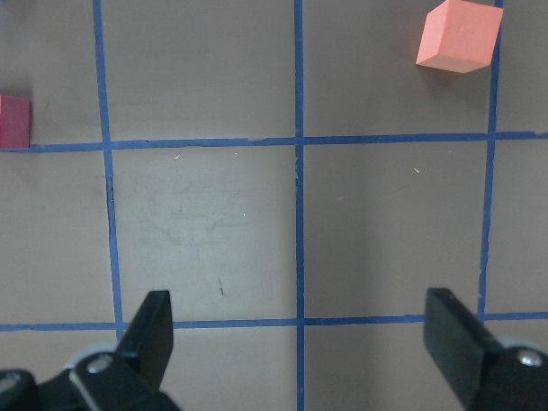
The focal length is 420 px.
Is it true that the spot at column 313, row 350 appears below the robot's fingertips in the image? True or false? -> True.
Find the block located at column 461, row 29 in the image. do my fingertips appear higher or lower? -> In the image, the fingertips appear lower than the block located at column 461, row 29.
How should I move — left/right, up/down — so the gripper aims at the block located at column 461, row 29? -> Aligning the claw with the block located at column 461, row 29 in the end effector's frame takes 188 mm to the right and 152 mm up.
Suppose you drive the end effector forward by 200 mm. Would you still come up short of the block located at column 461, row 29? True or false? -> true
